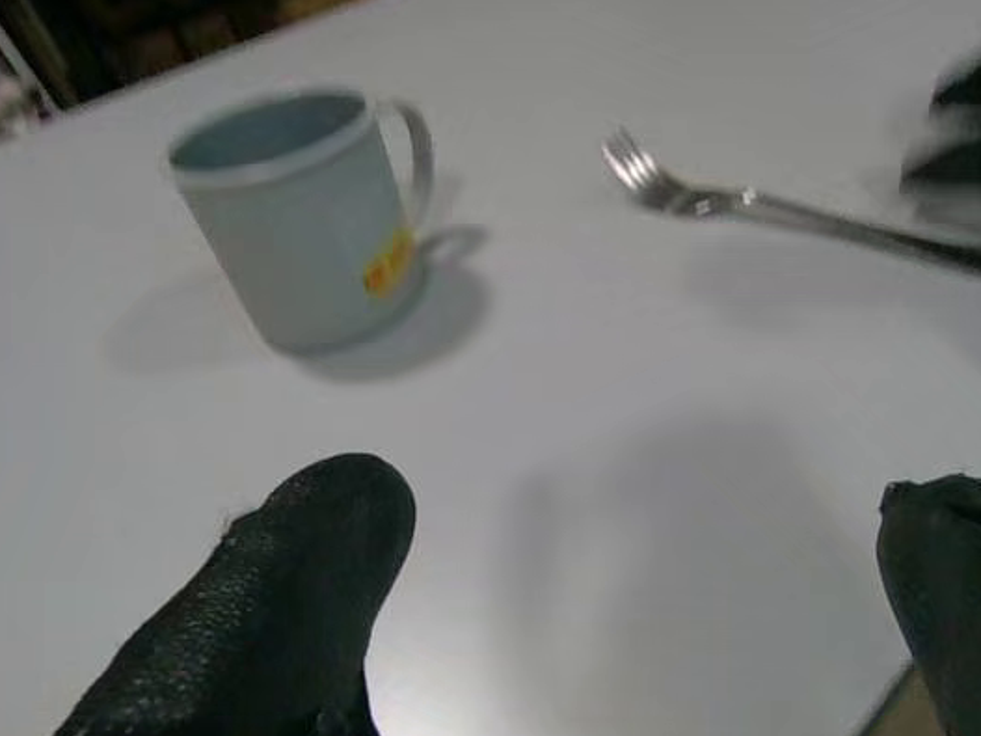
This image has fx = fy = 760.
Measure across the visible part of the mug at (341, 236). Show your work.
Physical span ≈ 10.0 cm
Edge pixels: (272, 97), (385, 322)
Apparent span = √((385 − 272)² + (322 − 97)²) = 252 px
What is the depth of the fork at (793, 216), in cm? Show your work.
Physical span ≈ 17.5 cm
Edge pixels: (606, 158), (973, 273)
Apparent span = √((973 − 606)² + (273 − 158)²) = 385 px
Distance from the camera = focal length × physical span / apparent span = 760 × 17.5 / 385 = 34.5 cm
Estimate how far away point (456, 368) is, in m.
0.287
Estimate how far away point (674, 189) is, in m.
0.351
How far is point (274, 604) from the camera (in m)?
0.067
